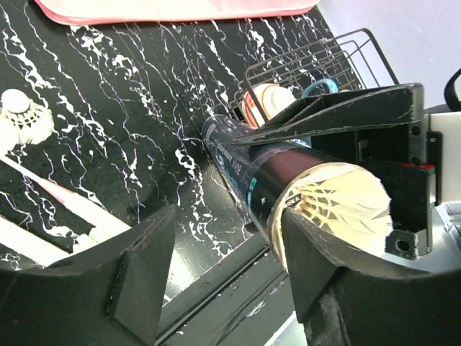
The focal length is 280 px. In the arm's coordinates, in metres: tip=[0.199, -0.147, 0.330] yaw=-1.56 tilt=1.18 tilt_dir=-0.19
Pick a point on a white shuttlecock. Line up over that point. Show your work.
White shuttlecock: pixel (32, 122)
Going straight down, the gripper lands at: (136, 238)
Offset right in the picture ≈ -0.153 m
Offset up in the picture ≈ 0.145 m
Picture right, in the arm's axes = (cos(yaw), sin(yaw)) = (cos(-1.56), sin(-1.56)) = (0.011, -1.000)
Picture up, in the arm's axes = (-sin(yaw), cos(yaw)) = (1.000, 0.011)
Move = offset right × picture right + offset up × picture up = -0.153 × (0.011, -1.000) + 0.145 × (1.000, 0.011) = (0.143, 0.155) m
Target = tip + move = (0.199, -0.147) + (0.143, 0.155) = (0.342, 0.008) m
Distance to move = √(0.143² + 0.155²) = 0.211 m
Lined up before the move (within 0.02 m)? 0.211 ≥ 0.02, so no
